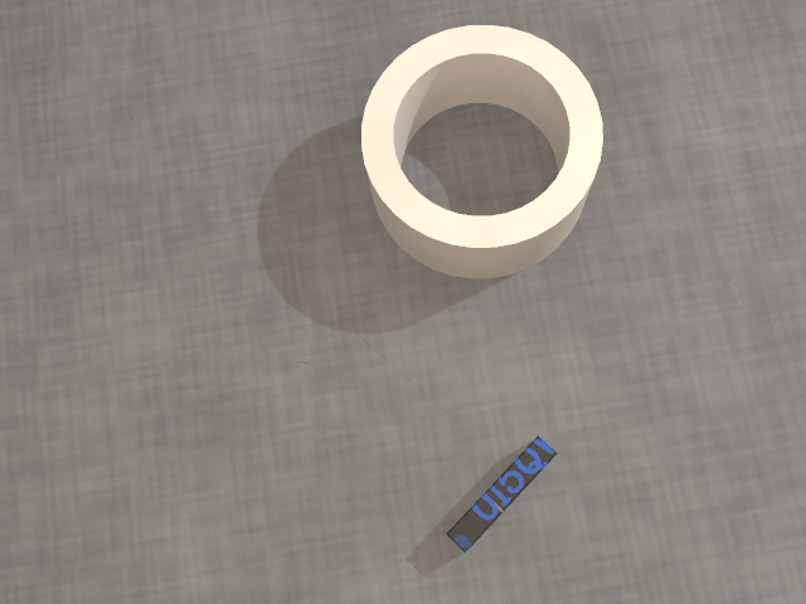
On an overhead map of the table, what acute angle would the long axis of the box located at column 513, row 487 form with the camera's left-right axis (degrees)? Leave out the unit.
46
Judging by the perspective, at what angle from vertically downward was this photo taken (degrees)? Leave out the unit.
15
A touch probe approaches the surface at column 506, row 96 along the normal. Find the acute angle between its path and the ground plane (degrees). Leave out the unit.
0
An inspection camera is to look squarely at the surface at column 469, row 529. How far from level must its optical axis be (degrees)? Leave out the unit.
90
